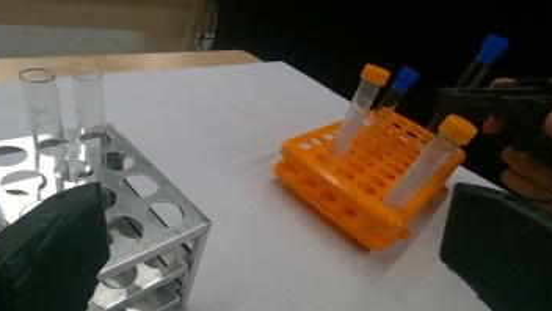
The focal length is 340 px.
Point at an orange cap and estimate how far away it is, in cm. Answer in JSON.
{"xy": [458, 129], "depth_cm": 22.5}
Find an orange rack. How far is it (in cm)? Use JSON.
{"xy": [342, 184], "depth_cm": 28.5}
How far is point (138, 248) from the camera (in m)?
0.147
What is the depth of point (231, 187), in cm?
32.0
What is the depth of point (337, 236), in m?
0.307
